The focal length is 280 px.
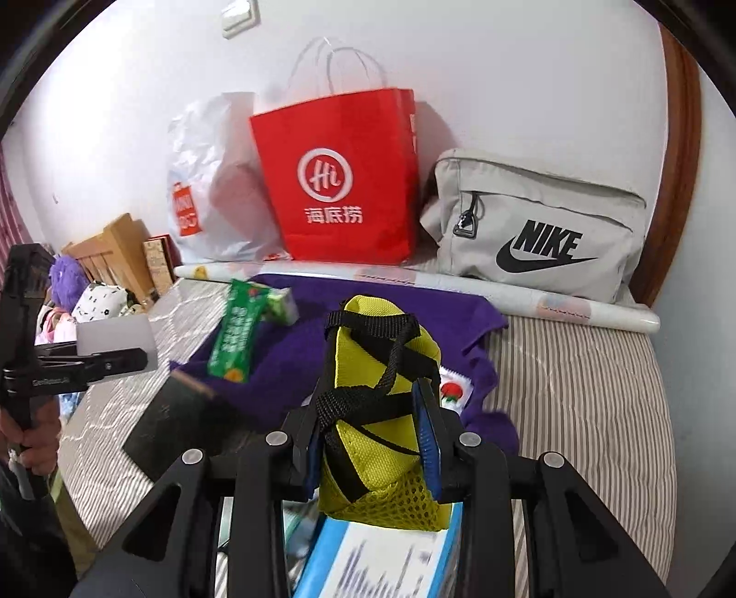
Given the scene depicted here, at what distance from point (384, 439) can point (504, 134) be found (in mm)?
468

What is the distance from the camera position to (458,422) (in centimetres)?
8.9

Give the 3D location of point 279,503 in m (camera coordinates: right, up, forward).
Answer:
(-0.024, -0.049, 0.058)

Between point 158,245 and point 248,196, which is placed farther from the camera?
point 158,245

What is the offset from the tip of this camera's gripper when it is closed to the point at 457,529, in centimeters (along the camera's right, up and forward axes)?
(5.3, -10.5, 1.1)

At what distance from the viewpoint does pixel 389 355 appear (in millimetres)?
126

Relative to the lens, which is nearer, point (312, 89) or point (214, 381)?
point (214, 381)

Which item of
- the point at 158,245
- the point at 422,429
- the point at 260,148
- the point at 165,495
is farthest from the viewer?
the point at 158,245

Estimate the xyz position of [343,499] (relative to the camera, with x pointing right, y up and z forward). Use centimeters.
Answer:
(-1.0, -6.3, 8.0)

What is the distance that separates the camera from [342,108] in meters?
0.297

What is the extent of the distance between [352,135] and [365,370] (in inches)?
12.84

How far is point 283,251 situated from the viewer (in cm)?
50.7

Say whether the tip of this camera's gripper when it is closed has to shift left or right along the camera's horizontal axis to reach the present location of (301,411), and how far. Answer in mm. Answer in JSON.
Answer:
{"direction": "left", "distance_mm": 26}

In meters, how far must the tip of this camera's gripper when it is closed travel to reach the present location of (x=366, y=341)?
0.024

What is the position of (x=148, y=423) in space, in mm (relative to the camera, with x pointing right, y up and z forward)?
(-231, -113, 205)

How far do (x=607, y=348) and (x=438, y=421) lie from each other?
354 millimetres

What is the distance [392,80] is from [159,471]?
23.02 inches

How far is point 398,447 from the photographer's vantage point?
0.314ft

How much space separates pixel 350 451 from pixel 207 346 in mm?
310

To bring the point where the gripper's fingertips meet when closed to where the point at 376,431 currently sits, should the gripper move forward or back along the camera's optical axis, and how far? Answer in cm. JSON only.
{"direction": "back", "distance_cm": 3.1}

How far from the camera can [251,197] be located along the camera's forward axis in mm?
433

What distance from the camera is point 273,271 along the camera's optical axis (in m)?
0.419

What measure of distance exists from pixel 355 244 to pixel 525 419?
34.3 centimetres

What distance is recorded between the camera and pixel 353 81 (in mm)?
353

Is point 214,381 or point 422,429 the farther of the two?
point 214,381

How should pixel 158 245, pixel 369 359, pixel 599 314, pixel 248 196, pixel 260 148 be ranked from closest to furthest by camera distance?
pixel 369 359 < pixel 599 314 < pixel 260 148 < pixel 248 196 < pixel 158 245

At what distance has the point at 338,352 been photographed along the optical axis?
0.122 meters
